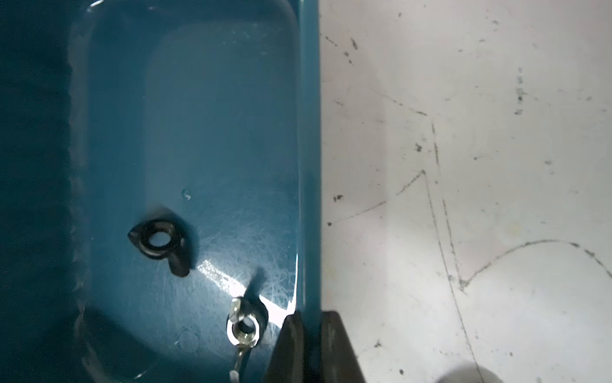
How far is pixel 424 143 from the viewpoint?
5.59 inches

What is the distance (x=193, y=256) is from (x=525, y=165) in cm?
17.4

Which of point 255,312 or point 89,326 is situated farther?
point 89,326

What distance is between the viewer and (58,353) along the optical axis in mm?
172

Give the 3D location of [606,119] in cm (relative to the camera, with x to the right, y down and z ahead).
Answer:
(13.5, -3.0, 12.7)

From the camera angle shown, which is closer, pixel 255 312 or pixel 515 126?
pixel 515 126

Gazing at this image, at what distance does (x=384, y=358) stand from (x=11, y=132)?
8.52 inches

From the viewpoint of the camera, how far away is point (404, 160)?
14.5 cm

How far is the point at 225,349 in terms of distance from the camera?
0.168m

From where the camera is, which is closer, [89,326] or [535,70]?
[535,70]

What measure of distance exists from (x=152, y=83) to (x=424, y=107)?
14.6 cm

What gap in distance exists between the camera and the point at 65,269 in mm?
175

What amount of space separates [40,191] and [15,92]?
49 millimetres

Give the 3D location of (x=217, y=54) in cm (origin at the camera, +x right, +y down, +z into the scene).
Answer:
(-4.7, -6.9, 15.0)

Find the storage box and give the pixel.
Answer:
(308,88)

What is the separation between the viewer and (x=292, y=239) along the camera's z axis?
154 mm

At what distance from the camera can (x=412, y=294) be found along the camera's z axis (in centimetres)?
15.1

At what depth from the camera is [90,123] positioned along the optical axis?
167 millimetres
